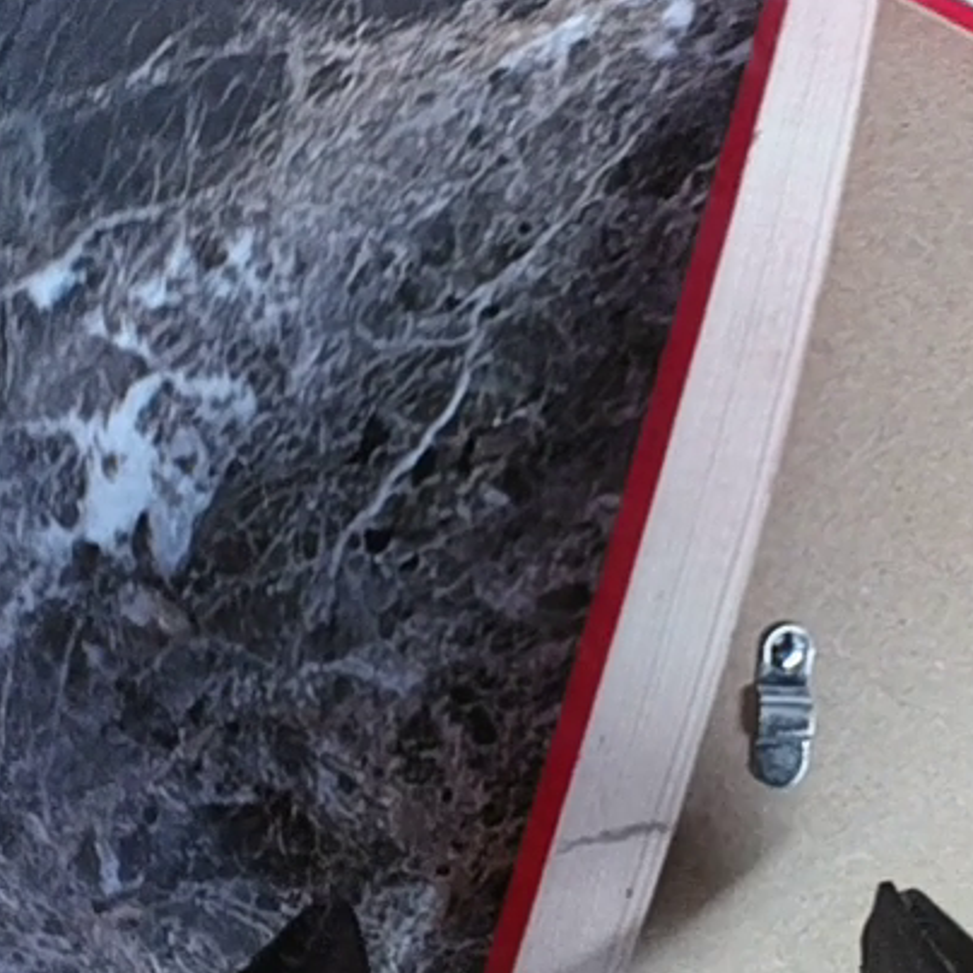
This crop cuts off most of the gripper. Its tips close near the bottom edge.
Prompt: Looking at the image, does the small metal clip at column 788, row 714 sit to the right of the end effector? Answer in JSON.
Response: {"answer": true}

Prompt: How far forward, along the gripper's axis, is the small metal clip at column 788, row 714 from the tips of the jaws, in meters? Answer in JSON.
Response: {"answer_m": 0.031}

